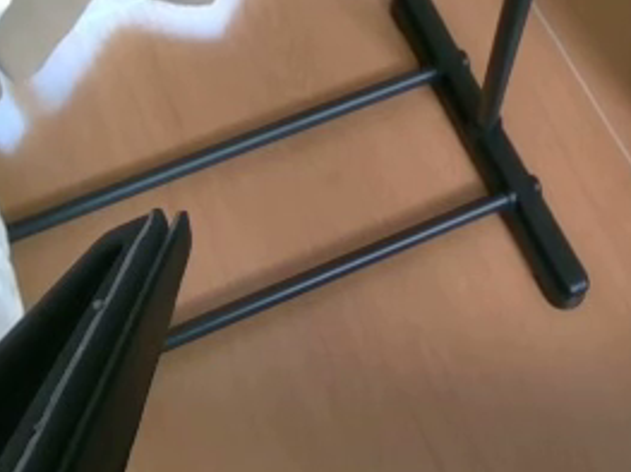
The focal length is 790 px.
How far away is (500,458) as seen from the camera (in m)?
0.705

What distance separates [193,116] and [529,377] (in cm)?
45.0

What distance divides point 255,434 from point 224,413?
36mm

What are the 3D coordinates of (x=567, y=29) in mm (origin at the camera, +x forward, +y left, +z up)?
(886, -292, 240)

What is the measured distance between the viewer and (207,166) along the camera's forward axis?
2.695 feet

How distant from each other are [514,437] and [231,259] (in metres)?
0.327

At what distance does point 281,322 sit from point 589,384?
0.303 meters

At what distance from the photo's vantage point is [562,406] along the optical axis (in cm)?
71.8

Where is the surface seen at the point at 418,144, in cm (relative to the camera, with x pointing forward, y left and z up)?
(83.8, -11.3, 9.8)

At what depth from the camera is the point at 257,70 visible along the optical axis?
893mm

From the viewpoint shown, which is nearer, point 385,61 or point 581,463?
point 581,463

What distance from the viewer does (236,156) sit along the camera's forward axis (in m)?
0.831

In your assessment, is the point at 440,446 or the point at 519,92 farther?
the point at 519,92

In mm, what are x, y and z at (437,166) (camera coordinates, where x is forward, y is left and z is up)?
(826, -132, 74)

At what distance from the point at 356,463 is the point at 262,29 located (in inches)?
19.55

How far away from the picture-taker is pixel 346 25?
0.909 metres

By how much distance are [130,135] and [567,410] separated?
1.754 feet

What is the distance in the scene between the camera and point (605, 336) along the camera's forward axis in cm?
73.9

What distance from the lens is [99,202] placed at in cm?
80.7

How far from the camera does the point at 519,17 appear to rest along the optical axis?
0.621 metres

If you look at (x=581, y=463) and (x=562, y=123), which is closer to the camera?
(x=581, y=463)
